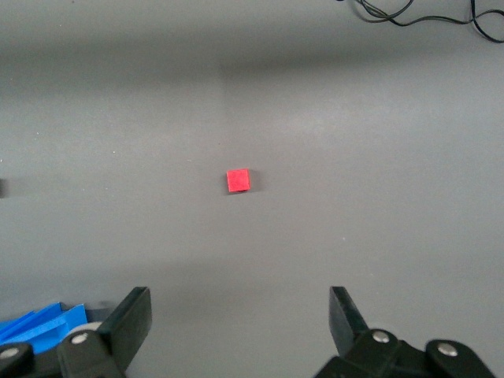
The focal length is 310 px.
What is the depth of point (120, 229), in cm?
57.2
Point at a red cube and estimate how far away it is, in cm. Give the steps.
Pixel: (239, 181)
Edges: (227, 181), (249, 179)
Apparent size = sqrt((249 - 227)^2 + (181 - 179)^2) = 22 px
True size ≈ 3.8 cm
Depth = focal length * true size / apparent size = 310 * 3.8 / 22 = 53.5 cm
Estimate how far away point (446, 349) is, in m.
0.095
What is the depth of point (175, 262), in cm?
57.4
